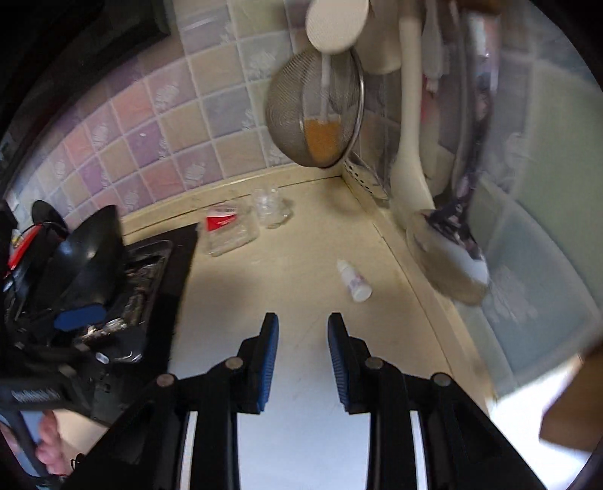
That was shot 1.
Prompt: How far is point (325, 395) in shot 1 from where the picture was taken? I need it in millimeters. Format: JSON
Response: {"value_mm": 203}

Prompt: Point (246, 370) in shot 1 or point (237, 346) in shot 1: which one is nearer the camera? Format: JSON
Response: {"value": "point (246, 370) in shot 1"}

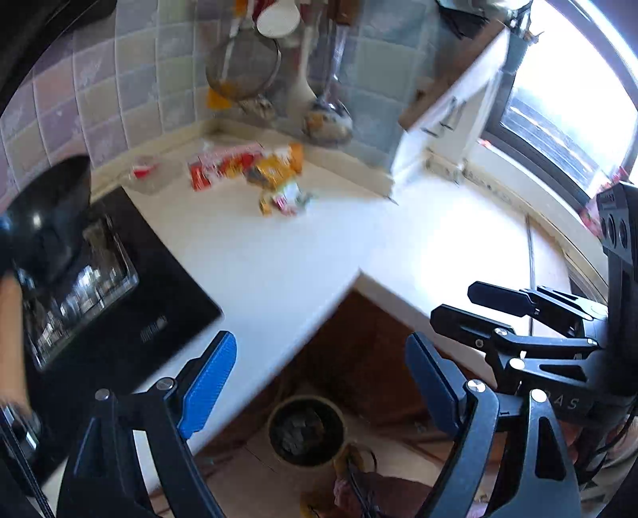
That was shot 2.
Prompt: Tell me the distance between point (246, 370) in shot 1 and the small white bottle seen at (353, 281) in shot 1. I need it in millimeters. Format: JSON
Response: {"value_mm": 218}

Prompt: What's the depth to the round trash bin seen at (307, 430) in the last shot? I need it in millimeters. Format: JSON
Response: {"value_mm": 744}

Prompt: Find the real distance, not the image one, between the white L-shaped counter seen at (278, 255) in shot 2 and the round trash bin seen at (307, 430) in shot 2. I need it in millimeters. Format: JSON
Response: {"value_mm": 739}

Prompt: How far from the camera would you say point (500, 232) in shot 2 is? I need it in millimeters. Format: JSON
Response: {"value_mm": 430}

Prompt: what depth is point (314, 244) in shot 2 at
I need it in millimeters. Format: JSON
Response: {"value_mm": 325}

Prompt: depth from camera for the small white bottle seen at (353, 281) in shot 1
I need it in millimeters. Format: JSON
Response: {"value_mm": 278}

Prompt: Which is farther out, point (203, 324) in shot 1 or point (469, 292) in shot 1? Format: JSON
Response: {"value": "point (203, 324) in shot 1"}

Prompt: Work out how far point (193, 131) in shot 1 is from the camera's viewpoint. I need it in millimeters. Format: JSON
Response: {"value_mm": 379}

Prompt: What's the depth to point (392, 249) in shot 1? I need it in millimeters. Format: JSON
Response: {"value_mm": 318}

